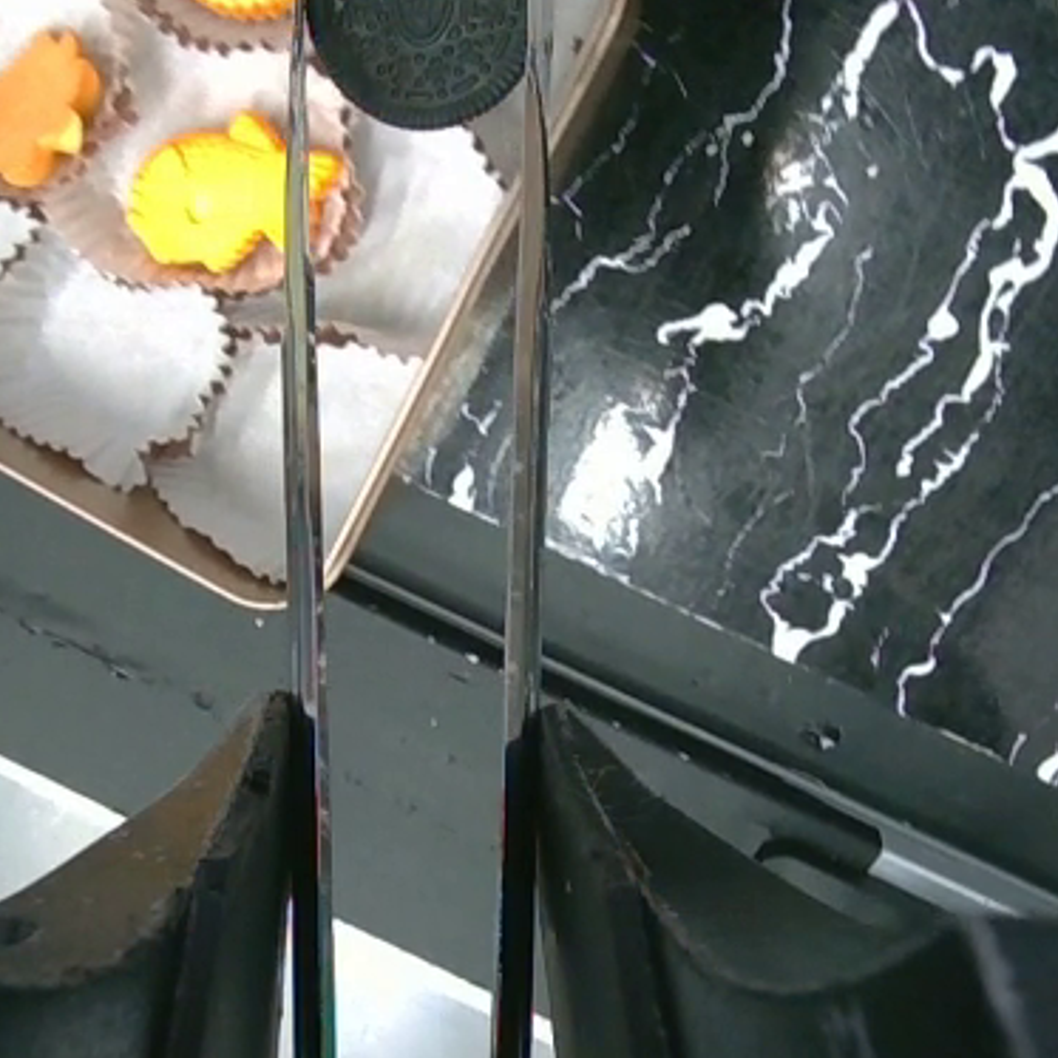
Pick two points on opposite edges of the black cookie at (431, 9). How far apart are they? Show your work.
Physical size ≈ 3.8 cm
Edge pixels: (307, 9), (526, 9)
Size in the image = 526 - 307 = 219 px
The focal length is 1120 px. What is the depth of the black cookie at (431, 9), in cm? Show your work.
Depth = focal length · physical size / size in the image = 1120 · 3.8 / 219 = 19.4 cm
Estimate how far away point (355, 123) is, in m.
0.28
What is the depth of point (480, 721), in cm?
35.5
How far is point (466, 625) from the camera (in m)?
0.35
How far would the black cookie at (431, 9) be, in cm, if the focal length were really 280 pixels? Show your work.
Depth = focal length · physical size / size in the image = 280 · 3.8 / 219 = 4.9 cm
